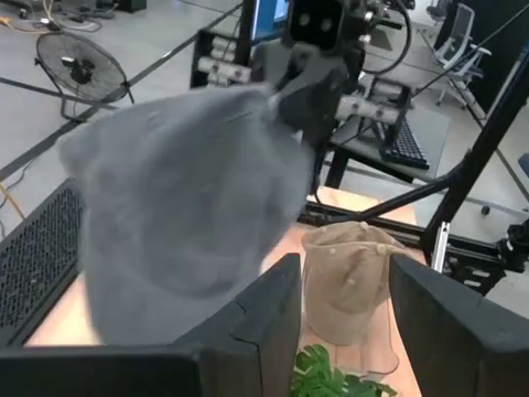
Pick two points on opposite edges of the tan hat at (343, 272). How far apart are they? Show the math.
Actual size ≈ 22.7 cm
Opposite edges: (319, 336), (362, 223)
Apparent size = √((362 − 319)² + (336 − 223)²) = 121 px
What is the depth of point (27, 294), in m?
0.875
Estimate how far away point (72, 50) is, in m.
2.405
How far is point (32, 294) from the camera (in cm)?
87.9
